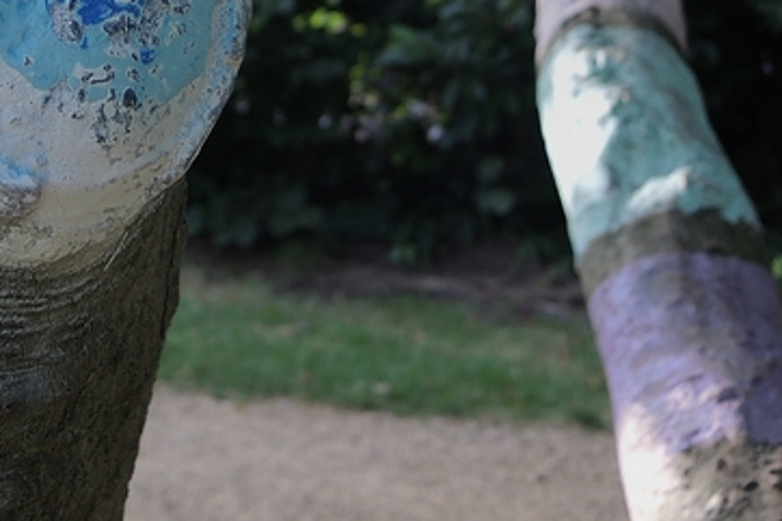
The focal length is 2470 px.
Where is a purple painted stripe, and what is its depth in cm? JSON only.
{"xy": [698, 357], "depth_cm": 119.7}
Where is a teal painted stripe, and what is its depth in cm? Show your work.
Position in the image: (629, 132)
Edges: (564, 33), (731, 223)
Apparent size = √((731 - 564)² + (223 - 33)²) = 253 px
Physical size ≈ 13.7 cm
Distance = focal length × physical size / apparent size = 2470 × 13.7 / 253 = 133.8 cm
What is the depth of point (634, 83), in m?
1.364
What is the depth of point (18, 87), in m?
0.838
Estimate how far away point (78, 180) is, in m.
0.846
